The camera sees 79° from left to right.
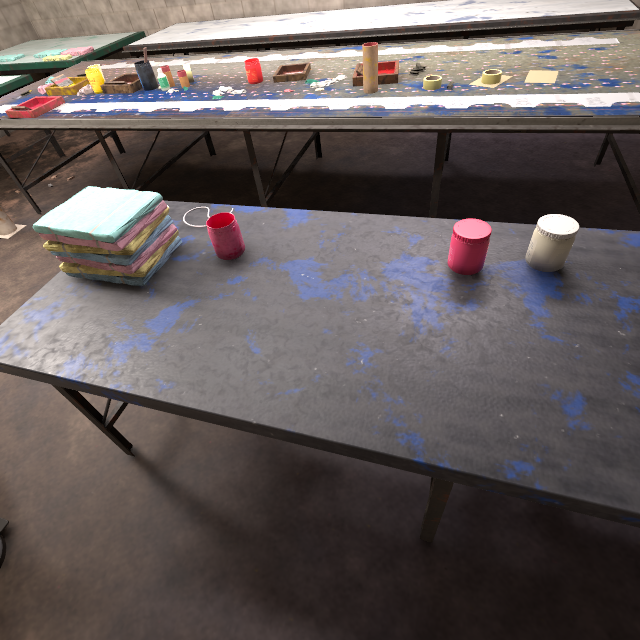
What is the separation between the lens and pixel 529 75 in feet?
7.101

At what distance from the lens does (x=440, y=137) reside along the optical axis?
6.761 ft

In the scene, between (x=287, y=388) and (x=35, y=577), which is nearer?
(x=287, y=388)

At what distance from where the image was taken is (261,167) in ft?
12.090

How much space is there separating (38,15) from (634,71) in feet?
22.606

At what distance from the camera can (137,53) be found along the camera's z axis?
4137mm

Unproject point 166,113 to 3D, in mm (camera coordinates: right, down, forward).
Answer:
(-953, -1282, 2414)

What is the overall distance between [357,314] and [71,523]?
4.915ft

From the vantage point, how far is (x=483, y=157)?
3.339 meters

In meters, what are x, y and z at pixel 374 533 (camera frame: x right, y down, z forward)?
(0.203, 0.795, 1.449)

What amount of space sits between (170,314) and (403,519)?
112.7 centimetres

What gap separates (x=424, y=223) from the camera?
1.360 metres

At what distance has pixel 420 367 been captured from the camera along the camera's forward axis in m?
0.949

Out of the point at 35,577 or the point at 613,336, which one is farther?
the point at 35,577

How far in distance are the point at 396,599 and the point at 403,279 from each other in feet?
3.505

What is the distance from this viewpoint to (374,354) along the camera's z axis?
99.2 centimetres

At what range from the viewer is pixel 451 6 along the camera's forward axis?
3.656 meters

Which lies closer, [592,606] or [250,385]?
[250,385]

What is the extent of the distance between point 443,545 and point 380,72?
103.89 inches

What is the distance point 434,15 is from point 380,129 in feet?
7.933

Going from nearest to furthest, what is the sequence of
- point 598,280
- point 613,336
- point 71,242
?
point 613,336, point 598,280, point 71,242

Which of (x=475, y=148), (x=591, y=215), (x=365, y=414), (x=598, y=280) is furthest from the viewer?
(x=475, y=148)

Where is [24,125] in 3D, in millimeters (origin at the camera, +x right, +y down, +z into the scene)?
(-2032, -1338, 2675)
